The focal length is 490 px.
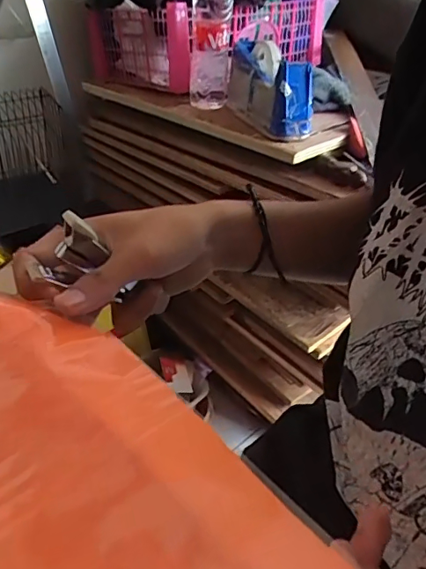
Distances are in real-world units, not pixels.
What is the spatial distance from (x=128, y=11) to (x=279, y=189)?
426mm

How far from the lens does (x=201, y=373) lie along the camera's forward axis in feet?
3.45

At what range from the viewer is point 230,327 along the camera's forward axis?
1.03 meters

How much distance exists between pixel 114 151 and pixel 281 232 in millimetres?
708

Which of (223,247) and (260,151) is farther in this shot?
(260,151)

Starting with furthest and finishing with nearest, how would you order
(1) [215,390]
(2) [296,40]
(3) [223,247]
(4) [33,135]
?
(1) [215,390], (2) [296,40], (4) [33,135], (3) [223,247]

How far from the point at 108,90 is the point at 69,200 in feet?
0.74

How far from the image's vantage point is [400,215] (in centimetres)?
28.6

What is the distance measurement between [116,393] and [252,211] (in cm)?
17.5

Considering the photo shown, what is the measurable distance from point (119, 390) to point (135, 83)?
799 mm

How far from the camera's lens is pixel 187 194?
89.4 cm

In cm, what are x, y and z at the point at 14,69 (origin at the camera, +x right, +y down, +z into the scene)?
(-36.6, -39.7, 89.2)

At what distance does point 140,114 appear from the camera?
85.8cm

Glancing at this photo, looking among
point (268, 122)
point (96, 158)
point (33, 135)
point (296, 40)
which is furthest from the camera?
point (96, 158)

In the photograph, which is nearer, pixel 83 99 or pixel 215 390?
pixel 83 99

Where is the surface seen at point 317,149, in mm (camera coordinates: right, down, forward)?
(149, -193, 700)

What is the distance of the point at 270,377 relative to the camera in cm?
99.5

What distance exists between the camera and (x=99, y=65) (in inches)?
36.99

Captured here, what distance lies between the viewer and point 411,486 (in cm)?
31.6

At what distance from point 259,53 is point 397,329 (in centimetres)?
57.3

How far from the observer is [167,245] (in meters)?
0.30

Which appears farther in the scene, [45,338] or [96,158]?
[96,158]

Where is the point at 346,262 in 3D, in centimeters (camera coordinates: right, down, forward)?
(11.2, -1.8, 41.3)
